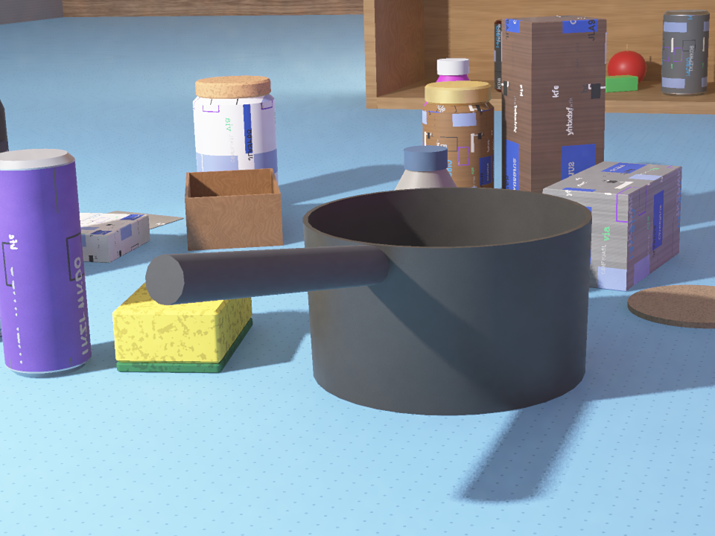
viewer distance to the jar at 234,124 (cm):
121.6
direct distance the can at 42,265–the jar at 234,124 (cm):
48.1
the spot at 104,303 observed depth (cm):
93.9
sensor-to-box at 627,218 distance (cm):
91.4
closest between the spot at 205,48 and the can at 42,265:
can at 42,265
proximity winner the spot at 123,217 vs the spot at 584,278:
spot at 584,278
